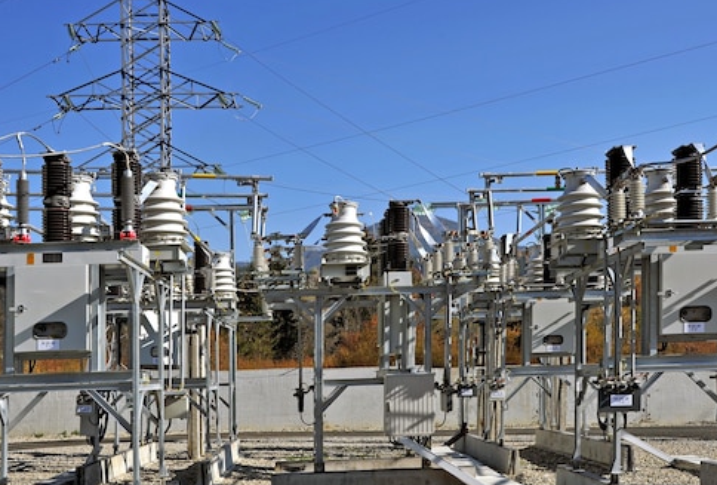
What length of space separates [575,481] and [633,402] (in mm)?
1848

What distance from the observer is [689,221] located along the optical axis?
41.1ft

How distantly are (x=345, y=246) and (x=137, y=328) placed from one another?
452 cm

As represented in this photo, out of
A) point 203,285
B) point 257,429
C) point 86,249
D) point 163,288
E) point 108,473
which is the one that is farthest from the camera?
point 257,429

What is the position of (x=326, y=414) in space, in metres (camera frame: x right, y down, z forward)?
(-1.01, 5.45, 35.22)

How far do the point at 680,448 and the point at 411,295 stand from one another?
8733 millimetres

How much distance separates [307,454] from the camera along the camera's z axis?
24.1 metres

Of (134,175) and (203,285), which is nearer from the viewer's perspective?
(134,175)

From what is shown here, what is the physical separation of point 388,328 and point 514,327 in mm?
19688

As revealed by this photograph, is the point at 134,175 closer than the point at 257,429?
Yes

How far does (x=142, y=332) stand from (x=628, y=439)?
944 cm

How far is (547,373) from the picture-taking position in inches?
809

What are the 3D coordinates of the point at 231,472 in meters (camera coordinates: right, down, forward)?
(-2.34, 4.24, 20.45)

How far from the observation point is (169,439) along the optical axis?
99.3 feet

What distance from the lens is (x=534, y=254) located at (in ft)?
75.9

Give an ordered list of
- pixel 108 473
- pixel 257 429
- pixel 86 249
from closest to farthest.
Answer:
pixel 86 249 → pixel 108 473 → pixel 257 429

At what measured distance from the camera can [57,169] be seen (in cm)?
1224

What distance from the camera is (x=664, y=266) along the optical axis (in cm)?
1276

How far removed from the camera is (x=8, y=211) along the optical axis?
13.1 m

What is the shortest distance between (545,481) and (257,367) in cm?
3053

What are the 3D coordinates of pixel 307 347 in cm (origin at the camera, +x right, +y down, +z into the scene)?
(-276, 568, 5993)

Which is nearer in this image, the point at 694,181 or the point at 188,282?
the point at 694,181

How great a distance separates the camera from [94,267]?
1250 centimetres
